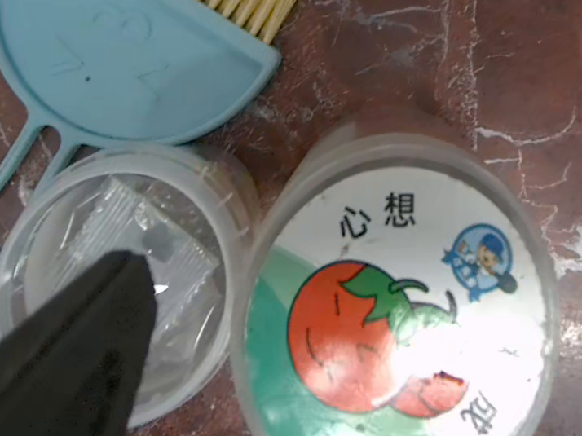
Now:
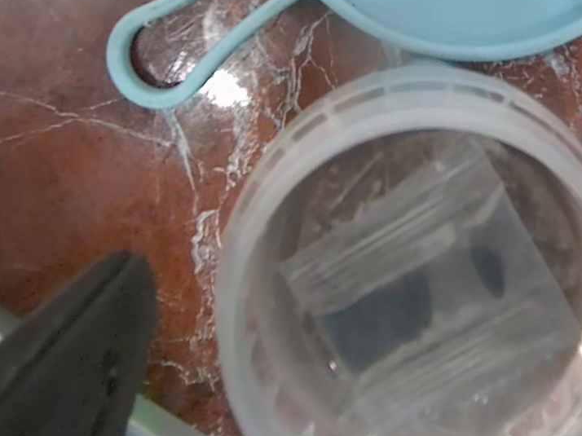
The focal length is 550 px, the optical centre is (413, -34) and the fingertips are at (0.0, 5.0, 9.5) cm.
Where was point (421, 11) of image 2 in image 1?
[157, 118]
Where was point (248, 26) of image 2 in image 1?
[45, 183]
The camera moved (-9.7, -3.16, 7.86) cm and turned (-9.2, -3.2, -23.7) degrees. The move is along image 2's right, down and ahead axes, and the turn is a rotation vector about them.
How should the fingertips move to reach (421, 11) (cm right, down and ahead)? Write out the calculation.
Match in image 1: (157, 118)
Lens distortion: small
Corrected for the turn = (157, 118) rotated by (9.2, 3.2, 23.7) degrees = (176, -78)
Disparity in x = 176 - 421 = -245 px
Pixels from centre = 176 - 413 = -237 px
Depth = (focal length · move right - pixels from centre · move ahead) / disparity = (550 · (-9.7) - (-237) · 7.86) / (-245) = (-5335 - (-1862.82)) / (-245) = -3472.18 / (-245) = 14.2 cm
Right of the camera = (x - centre x) · depth / focal length = (421 - 413) · 14.2 / 550 = 0.2 cm
Down from the camera = (y - centre y) · depth / focal length = (11 - (-34)) · 14.2 / 550 = 1.2 cm
From the fingertips = (right, down, depth) - fingertips = (0.2, 1.2, 14.2) - (0.0, 5.0, 9.5) = (0.2, -3.8, 4.7) cm
Between the fingers? no
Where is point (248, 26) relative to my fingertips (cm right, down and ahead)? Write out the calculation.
Match in image 1: (45, 183)
Lens distortion: small
Corrected for the turn = (45, 183) rotated by (9.2, 3.2, 23.7) degrees = (61, -64)
Disparity in x = 61 - 248 = -187 px
Pixels from centre = 61 - 413 = -352 px
Depth = (focal length · move right - pixels from centre · move ahead) / disparity = (550 · (-9.7) - (-352) · 7.86) / (-187) = (-5335 - (-2766.72)) / (-187) = -2568.28 / (-187) = 13.7 cm
Right of the camera = (x - centre x) · depth / focal length = (248 - 413) · 13.7 / 550 = -4.1 cm
Down from the camera = (y - centre y) · depth / focal length = (26 - (-34)) · 13.7 / 550 = 1.5 cm
From the fingertips = (right, down, depth) - fingertips = (-4.1, 1.5, 13.7) - (0.0, 5.0, 9.5) = (-4.1, -3.5, 4.2) cm
Between the fingers? no
